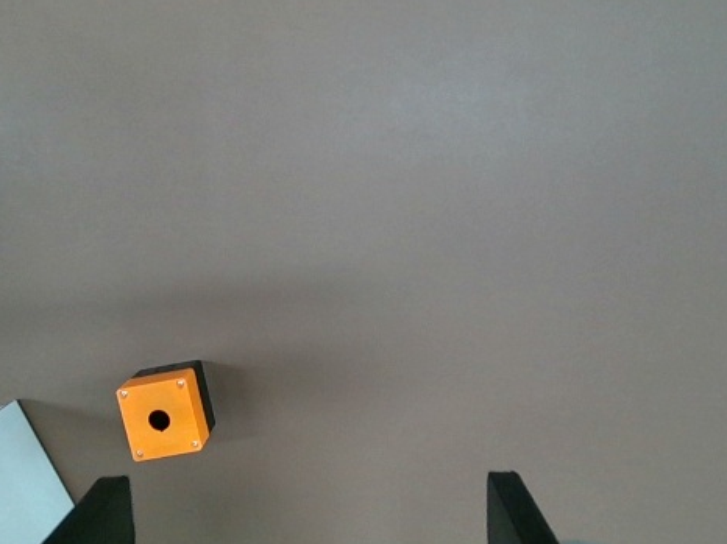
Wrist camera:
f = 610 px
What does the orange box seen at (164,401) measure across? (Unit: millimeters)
85
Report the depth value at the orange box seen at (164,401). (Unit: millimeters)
593
